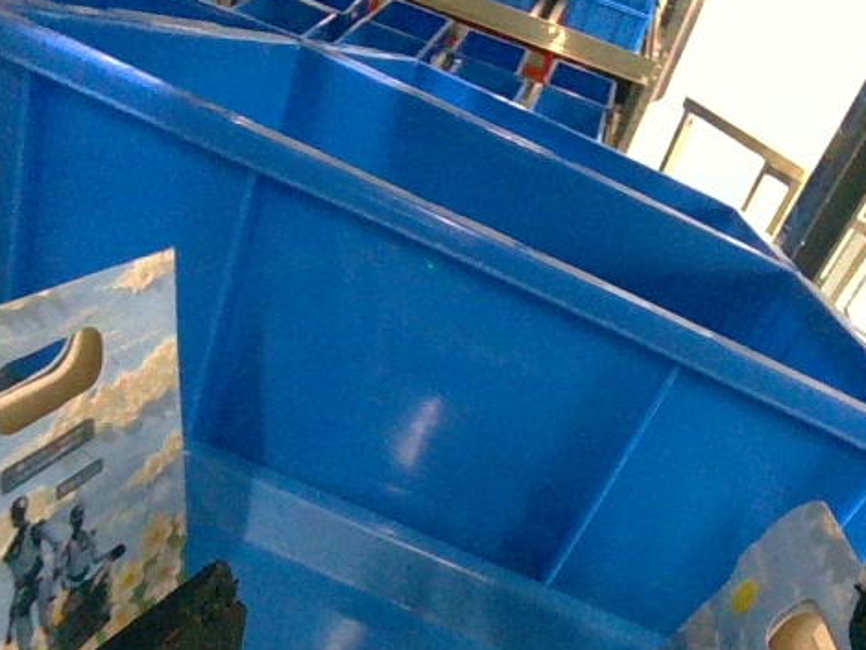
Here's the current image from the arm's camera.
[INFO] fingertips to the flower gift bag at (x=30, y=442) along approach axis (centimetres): 8.5
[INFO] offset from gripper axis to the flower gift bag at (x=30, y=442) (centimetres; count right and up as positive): [-12.7, -3.0]
